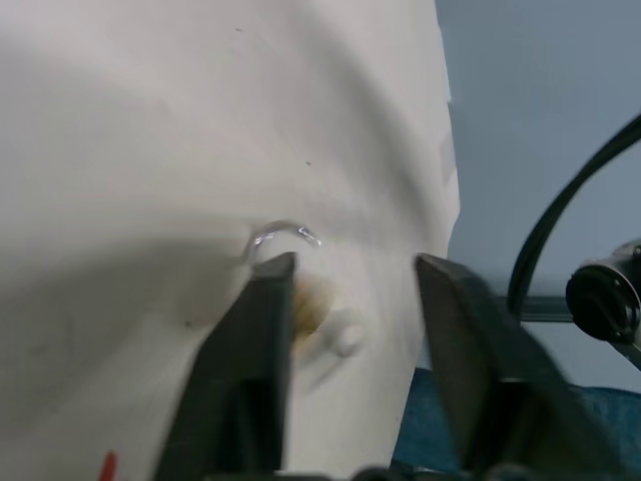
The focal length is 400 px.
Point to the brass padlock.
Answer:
(309, 306)

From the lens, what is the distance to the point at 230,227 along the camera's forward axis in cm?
12.1

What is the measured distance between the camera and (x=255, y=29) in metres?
0.141

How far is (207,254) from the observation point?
4.38 inches

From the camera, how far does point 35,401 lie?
0.246ft

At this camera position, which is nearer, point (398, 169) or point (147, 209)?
point (147, 209)

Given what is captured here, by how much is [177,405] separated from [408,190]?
28.3cm

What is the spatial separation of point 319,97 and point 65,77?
12.4 centimetres

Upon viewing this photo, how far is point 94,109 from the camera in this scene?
8.4 cm

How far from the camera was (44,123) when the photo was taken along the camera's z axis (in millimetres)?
75

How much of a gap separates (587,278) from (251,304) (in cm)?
29.8

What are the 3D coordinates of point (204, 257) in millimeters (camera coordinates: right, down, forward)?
(-32, 4, 110)

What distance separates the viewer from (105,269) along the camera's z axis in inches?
3.41

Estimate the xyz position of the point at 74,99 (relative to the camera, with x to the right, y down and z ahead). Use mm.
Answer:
(-51, -29, 80)

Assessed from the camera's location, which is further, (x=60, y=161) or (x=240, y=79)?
(x=240, y=79)

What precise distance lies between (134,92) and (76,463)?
8.3 centimetres

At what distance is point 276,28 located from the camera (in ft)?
0.508
